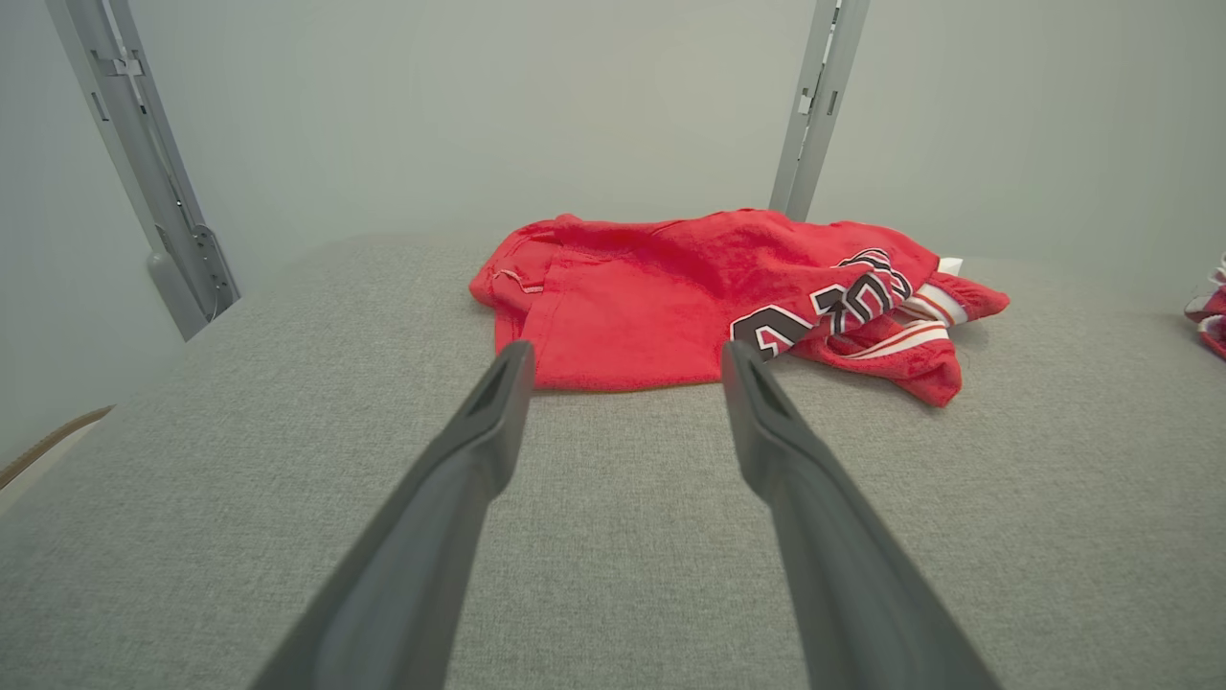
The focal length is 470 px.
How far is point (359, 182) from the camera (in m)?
0.75
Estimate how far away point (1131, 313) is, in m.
0.43
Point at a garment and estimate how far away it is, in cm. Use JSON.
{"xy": [671, 296], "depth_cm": 35.3}
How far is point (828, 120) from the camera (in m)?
0.74
